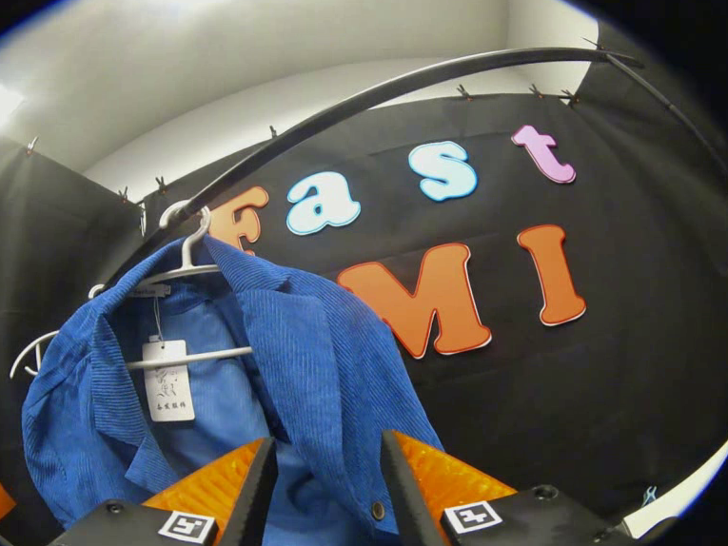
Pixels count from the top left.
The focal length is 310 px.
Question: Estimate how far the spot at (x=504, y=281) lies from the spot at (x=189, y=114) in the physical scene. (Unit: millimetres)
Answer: approximately 2028 millimeters

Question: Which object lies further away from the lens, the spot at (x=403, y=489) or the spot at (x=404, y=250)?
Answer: the spot at (x=404, y=250)

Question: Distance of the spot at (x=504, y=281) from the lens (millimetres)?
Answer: approximately 832 millimeters

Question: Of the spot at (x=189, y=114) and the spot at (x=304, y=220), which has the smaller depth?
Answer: the spot at (x=304, y=220)

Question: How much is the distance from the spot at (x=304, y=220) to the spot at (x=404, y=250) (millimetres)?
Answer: approximately 328 millimeters

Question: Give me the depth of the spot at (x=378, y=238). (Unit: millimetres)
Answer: approximately 908 millimeters

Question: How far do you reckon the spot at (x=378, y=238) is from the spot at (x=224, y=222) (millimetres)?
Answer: approximately 539 millimeters

